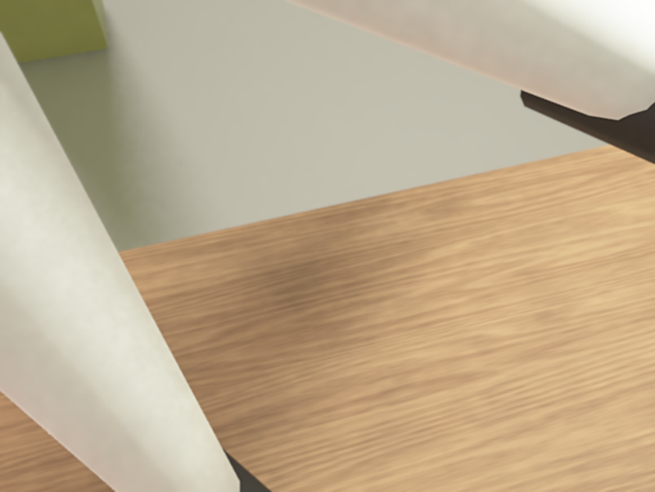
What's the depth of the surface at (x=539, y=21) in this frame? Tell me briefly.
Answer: Roughly 14.9cm from the viewpoint.
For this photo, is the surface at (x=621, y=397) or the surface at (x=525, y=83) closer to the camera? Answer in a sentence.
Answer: The surface at (x=525, y=83) is the nearer one.
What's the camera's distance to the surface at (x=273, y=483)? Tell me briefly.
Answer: Roughly 46.4cm.
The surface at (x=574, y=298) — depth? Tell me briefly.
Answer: Close to 56.1cm.
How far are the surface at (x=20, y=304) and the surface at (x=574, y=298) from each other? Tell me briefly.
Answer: Somewhere around 51.7cm.
